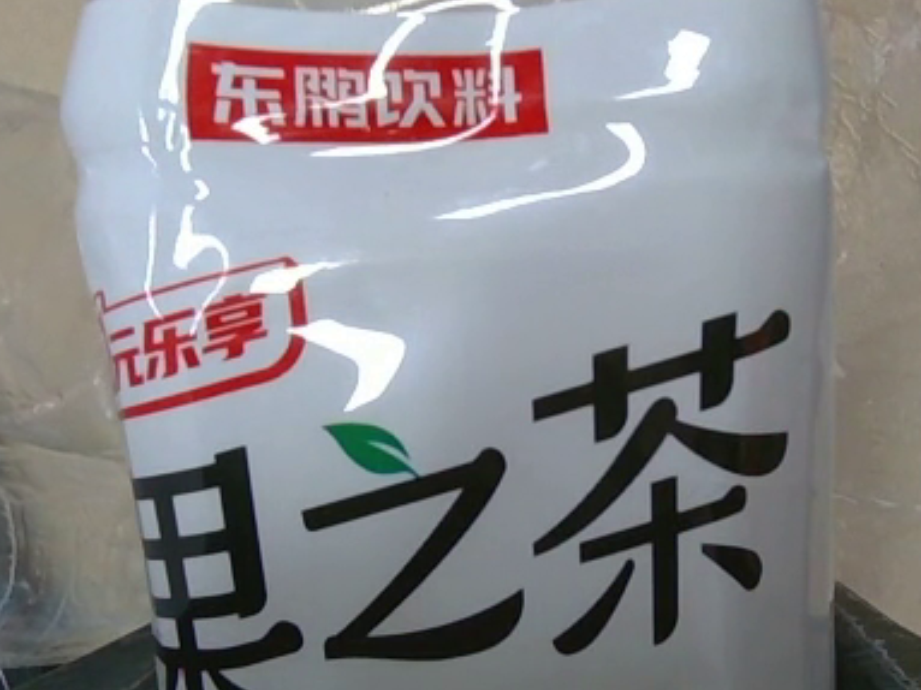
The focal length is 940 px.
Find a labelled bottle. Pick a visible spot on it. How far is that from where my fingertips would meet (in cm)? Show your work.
Where the fingertips would meet: at (540, 569), depth ≈ 14.8 cm
Labelled bottle: at (446, 116), depth ≈ 7.1 cm
Ahead = object depth − fingertip depth = 7.1 − 14.8 = -7.7 cm
Right of the fingertips ≈ -0.3 cm
Down from the fingertips ≈ -4.7 cm
Straight-line distance = √(ahead² + right² + down²) = √((-7.7)² + (-0.3)² + (-4.7)²) = 9.0 cm
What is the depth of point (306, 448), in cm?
7.3
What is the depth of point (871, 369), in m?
0.272
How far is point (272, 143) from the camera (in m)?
0.069
